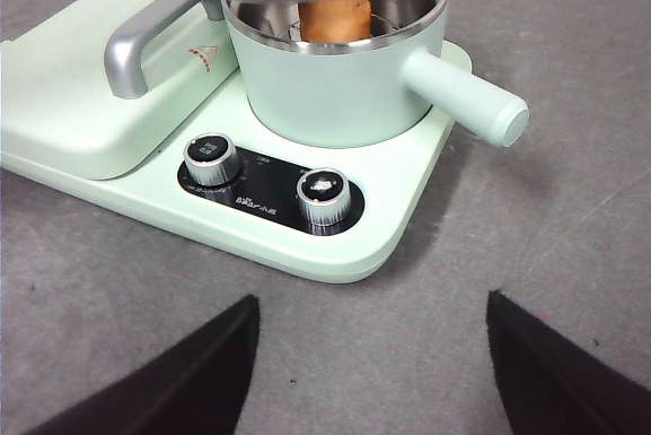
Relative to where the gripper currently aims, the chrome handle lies 0.160 m to the left and 0.041 m up.
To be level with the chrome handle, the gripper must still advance 0.249 m.
